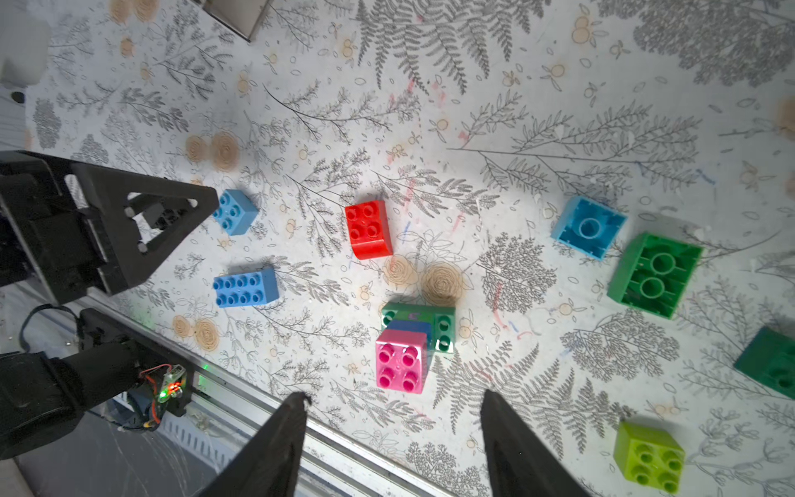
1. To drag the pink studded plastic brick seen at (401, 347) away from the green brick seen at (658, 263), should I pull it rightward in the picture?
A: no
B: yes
A
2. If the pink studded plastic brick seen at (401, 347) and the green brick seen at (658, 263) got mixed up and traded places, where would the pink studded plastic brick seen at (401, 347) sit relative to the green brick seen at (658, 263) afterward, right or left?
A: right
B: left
A
